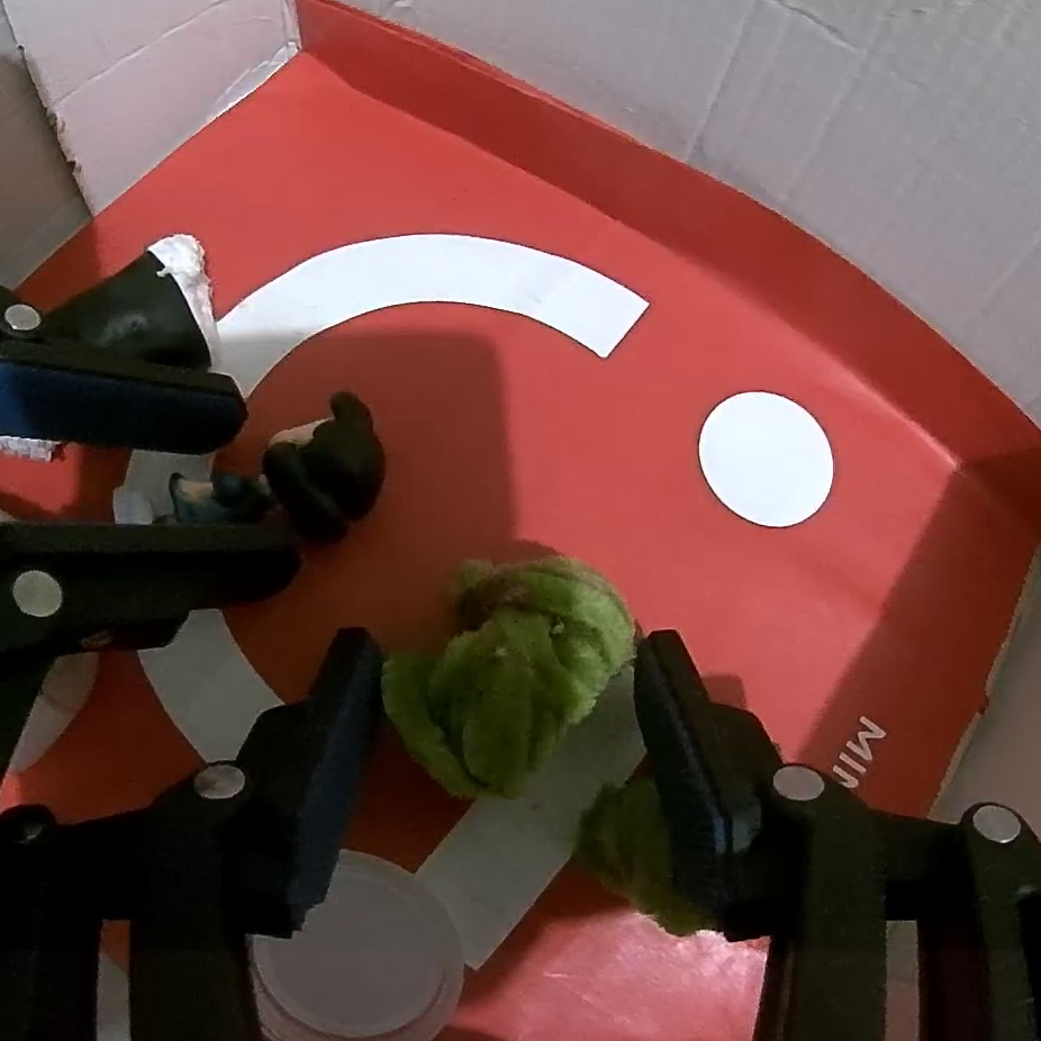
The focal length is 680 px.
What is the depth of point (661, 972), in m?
0.113
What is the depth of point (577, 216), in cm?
16.4
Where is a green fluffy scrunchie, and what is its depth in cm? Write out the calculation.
Pixel: (542, 640)
Endpoints: (424, 766), (584, 566)
Size in the image = sqrt((584 - 424)^2 + (766 - 566)^2) = 256 px
Actual size: about 4.2 cm
Distance = focal length * actual size / size in the image = 680 * 4.2 / 256 = 11.2 cm
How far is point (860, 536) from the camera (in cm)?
14.0
